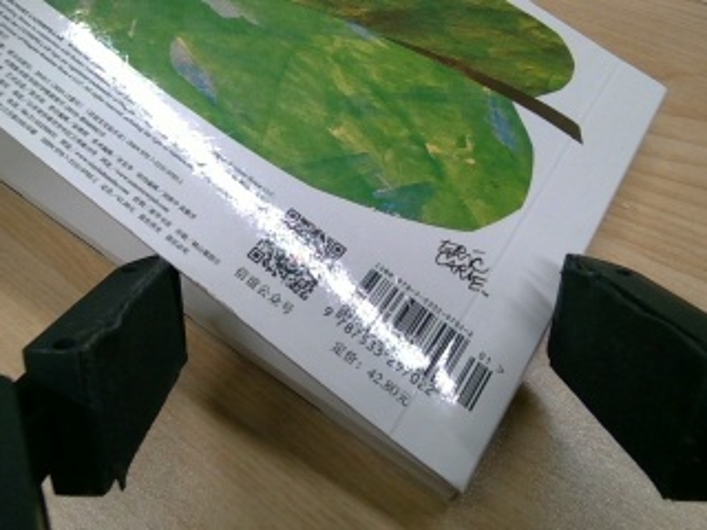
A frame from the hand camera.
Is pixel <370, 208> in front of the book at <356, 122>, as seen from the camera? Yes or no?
yes
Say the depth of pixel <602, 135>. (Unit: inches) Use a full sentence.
In this image, the depth of pixel <602, 135> is roughly 5 inches.
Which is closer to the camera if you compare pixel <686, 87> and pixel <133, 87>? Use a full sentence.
Between pixel <686, 87> and pixel <133, 87>, the lens is nearest to pixel <133, 87>.
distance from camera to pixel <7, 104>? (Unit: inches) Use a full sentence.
Along the camera's viewing axis, pixel <7, 104> is 4 inches out.
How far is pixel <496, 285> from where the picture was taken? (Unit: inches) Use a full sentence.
The estimated depth of pixel <496, 285> from the camera is 4 inches.
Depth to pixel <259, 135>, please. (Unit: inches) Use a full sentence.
Relative to the camera, pixel <259, 135> sits at a depth of 4 inches.
